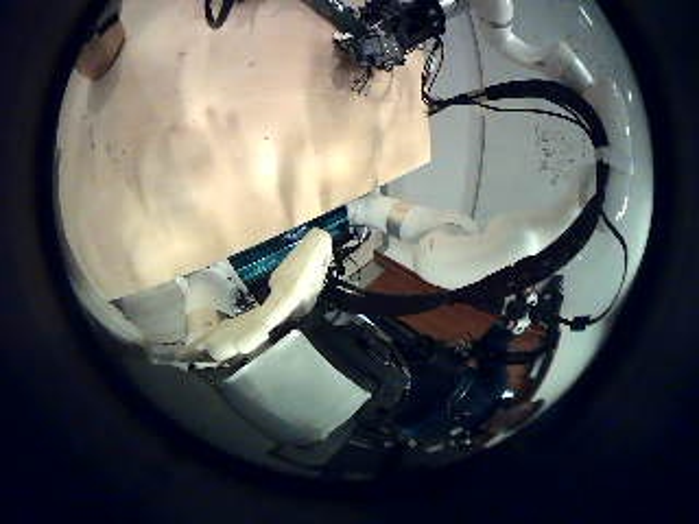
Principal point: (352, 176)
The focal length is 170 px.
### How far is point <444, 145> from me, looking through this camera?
The depth is 1.026 meters.

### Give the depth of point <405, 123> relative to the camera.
Its depth is about 0.505 meters.

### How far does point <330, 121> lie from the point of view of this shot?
0.331 meters, roughly.

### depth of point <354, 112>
Depth: 0.367 meters.

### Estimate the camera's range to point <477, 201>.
Looks like 0.945 meters.

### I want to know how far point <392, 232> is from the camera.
Maybe 0.378 meters.

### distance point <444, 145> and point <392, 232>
Close to 0.910 meters.

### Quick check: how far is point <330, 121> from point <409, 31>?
Roughly 0.258 meters.

